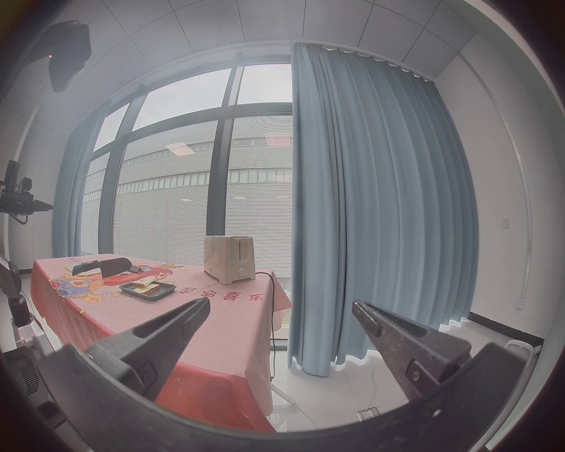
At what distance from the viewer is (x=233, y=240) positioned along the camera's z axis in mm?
513

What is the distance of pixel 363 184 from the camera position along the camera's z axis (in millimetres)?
900

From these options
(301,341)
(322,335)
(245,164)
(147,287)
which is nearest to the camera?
(147,287)

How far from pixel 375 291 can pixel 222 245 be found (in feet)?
3.178

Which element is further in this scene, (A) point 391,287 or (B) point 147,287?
(A) point 391,287

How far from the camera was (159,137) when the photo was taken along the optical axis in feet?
3.829

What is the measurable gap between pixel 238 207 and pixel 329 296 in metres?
0.832

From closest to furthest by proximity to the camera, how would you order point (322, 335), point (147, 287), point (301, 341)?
point (147, 287) → point (322, 335) → point (301, 341)

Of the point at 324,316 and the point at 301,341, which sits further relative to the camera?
the point at 301,341

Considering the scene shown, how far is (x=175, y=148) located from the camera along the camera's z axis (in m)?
1.145

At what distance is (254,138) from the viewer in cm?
111.5

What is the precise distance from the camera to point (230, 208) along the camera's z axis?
1092mm

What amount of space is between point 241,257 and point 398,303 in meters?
1.140

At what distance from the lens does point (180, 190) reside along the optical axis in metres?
1.116

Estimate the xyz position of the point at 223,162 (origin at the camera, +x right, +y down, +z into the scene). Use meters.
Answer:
(-0.443, -0.486, 1.085)

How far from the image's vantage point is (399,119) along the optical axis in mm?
920

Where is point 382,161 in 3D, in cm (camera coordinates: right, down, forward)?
(70.5, -45.0, 90.6)

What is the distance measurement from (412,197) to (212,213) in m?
1.443

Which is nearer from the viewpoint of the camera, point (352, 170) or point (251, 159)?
point (352, 170)

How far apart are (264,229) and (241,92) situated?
1.320 metres

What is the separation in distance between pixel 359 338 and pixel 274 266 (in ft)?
2.619

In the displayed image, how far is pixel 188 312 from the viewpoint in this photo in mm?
76

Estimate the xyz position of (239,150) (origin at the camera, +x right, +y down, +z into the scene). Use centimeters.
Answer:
(-32.6, -59.5, 111.5)
